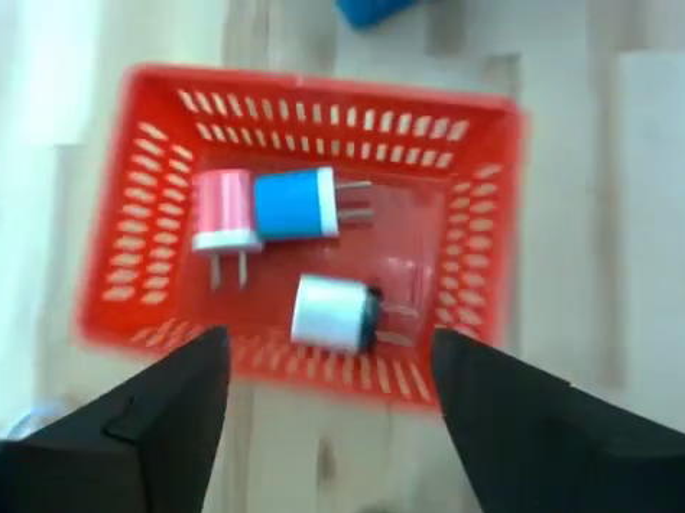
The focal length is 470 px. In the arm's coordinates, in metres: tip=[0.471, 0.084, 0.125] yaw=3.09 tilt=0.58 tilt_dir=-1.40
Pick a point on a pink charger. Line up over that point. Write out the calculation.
Pink charger: at (224, 213)
Where the gripper would land: (345, 356)
Error right in the picture ≈ -0.049 m
Error up in the picture ≈ 0.061 m
Picture right, in the arm's axes = (cos(yaw), sin(yaw)) = (cos(3.09), sin(3.09)) = (-0.999, 0.052)
Picture up, in the arm's axes = (-sin(yaw), cos(yaw)) = (-0.052, -0.999)
Move = error right × picture right + error up × picture up = -0.049 × (-0.999, 0.052) + 0.061 × (-0.052, -0.999) = (0.046, -0.063) m
Goal = tip + move = (0.471, 0.084) + (0.046, -0.063) = (0.517, 0.021) m
Length of the move = √(0.046² + (-0.063)²) = 0.078 m
Lined up already (within 0.02 m)? 0.078 ≥ 0.02, so no
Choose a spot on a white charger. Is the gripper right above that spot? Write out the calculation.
White charger: at (331, 312)
Where the gripper would land: (345, 356)
Error right in the picture ≈ -0.004 m
Error up in the picture ≈ 0.018 m
Picture right, in the arm's axes = (cos(yaw), sin(yaw)) = (cos(3.09), sin(3.09)) = (-0.999, 0.052)
Picture up, in the arm's axes = (-sin(yaw), cos(yaw)) = (-0.052, -0.999)
Move = error right × picture right + error up × picture up = -0.004 × (-0.999, 0.052) + 0.018 × (-0.052, -0.999) = (0.003, -0.018) m
Goal = tip + move = (0.471, 0.084) + (0.003, -0.018) = (0.474, 0.066) m
Length of the move = √(0.003² + (-0.018)²) = 0.018 m
Lined up (within 0.02 m)? 0.018 < 0.02, so yes
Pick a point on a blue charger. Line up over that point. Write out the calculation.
Blue charger: at (299, 205)
Where the gripper would land: (345, 356)
Error right in the picture ≈ -0.016 m
Error up in the picture ≈ 0.062 m
Picture right, in the arm's axes = (cos(yaw), sin(yaw)) = (cos(3.09), sin(3.09)) = (-0.999, 0.052)
Picture up, in the arm's axes = (-sin(yaw), cos(yaw)) = (-0.052, -0.999)
Move = error right × picture right + error up × picture up = -0.016 × (-0.999, 0.052) + 0.062 × (-0.052, -0.999) = (0.013, -0.063) m
Goal = tip + move = (0.471, 0.084) + (0.013, -0.063) = (0.484, 0.021) m
Length of the move = √(0.013² + (-0.063)²) = 0.064 m
Lined up already (within 0.02 m)? 0.064 ≥ 0.02, so no
